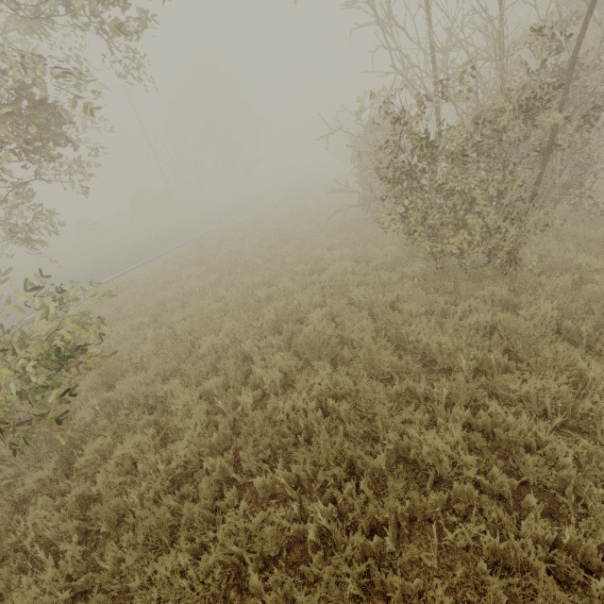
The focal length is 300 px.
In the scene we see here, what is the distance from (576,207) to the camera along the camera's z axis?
7.66 m

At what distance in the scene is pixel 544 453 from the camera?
3.42m

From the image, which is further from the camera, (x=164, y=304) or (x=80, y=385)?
(x=164, y=304)

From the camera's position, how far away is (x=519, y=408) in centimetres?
387

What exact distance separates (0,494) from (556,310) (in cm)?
854

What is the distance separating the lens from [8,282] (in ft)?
61.1

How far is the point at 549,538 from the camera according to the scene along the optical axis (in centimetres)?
263

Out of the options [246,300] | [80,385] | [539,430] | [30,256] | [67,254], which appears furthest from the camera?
[30,256]

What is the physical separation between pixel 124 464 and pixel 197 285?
7125mm

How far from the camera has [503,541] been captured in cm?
282

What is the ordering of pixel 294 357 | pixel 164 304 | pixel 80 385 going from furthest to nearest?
pixel 164 304
pixel 80 385
pixel 294 357

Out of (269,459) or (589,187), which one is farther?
(589,187)

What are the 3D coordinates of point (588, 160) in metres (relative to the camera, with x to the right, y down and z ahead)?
(6.48, -3.19, 6.83)

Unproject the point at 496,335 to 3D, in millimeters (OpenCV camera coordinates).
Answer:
(3247, 558, 5031)

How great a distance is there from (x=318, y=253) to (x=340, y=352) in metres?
5.61

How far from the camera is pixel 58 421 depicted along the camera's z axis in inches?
146

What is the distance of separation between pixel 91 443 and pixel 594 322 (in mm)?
7976

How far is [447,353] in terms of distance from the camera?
4895mm

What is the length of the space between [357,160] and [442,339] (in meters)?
8.97

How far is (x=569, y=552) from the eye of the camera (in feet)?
8.75

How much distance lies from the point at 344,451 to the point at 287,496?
915mm

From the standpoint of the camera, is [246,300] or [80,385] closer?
[80,385]
